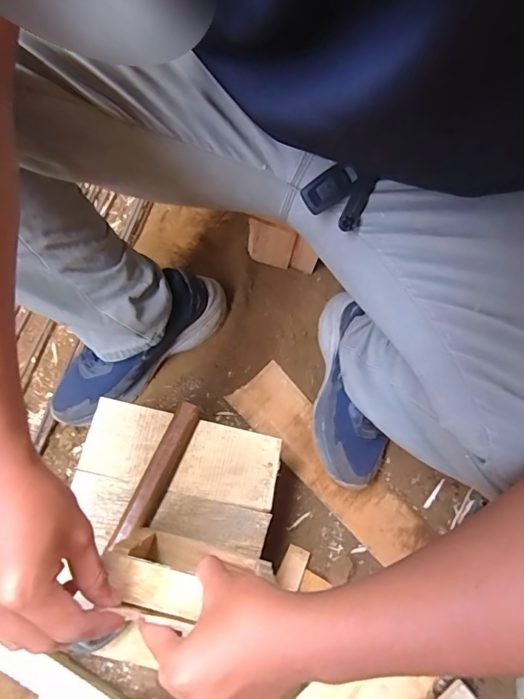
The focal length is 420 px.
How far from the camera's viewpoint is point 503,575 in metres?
0.193

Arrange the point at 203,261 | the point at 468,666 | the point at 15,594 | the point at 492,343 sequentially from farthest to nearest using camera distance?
the point at 203,261 > the point at 492,343 > the point at 15,594 > the point at 468,666

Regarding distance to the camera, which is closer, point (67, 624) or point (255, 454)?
point (67, 624)

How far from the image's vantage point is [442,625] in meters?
0.206

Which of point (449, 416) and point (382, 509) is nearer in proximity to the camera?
point (449, 416)

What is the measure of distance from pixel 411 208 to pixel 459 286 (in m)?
0.086

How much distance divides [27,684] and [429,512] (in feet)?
1.875

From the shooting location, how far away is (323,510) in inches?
24.21

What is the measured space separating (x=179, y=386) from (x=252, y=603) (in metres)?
0.377

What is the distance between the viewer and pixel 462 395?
29.7cm

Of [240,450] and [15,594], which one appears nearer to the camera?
[15,594]

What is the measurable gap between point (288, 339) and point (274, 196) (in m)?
0.266

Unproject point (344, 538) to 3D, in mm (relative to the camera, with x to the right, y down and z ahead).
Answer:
(119, 274, 613)

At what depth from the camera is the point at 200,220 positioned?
0.722 meters

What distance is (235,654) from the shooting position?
267 mm

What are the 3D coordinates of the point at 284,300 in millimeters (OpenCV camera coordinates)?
(35, -76, 662)

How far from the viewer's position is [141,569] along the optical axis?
34.0 centimetres

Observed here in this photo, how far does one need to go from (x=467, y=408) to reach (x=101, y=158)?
351mm

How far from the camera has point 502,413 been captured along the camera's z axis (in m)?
0.269

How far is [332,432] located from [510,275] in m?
0.360

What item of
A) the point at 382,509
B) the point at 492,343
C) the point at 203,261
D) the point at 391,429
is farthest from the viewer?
the point at 203,261

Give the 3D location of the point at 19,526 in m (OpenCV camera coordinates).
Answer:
(-0.148, 0.108, 0.258)

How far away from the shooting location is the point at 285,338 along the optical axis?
25.68 inches
